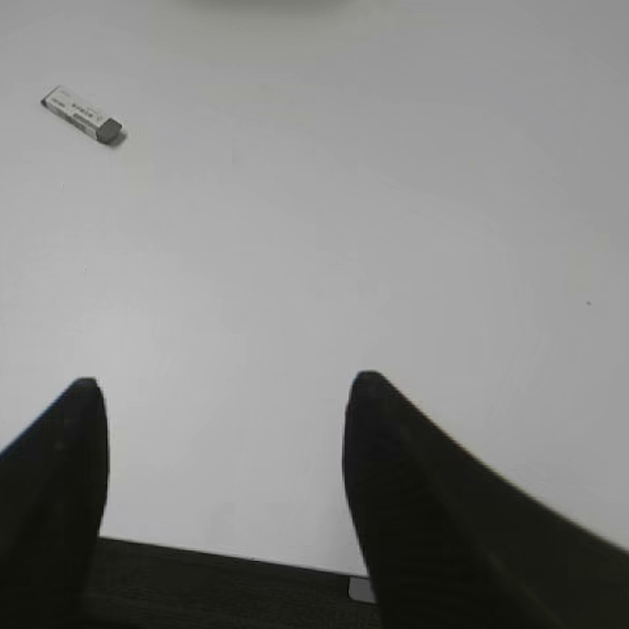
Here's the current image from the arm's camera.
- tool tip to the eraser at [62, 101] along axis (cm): 34
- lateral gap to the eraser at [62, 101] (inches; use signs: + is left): +4
